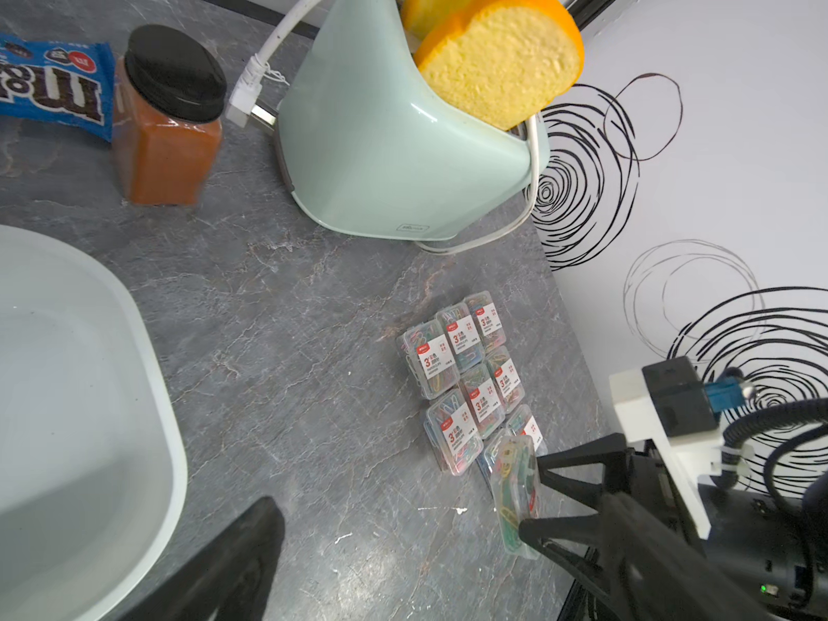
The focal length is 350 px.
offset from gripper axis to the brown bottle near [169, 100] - left: 13.8 cm, up: 10.0 cm
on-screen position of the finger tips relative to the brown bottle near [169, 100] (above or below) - below
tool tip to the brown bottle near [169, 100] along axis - 14.2 cm
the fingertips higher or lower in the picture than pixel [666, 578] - higher
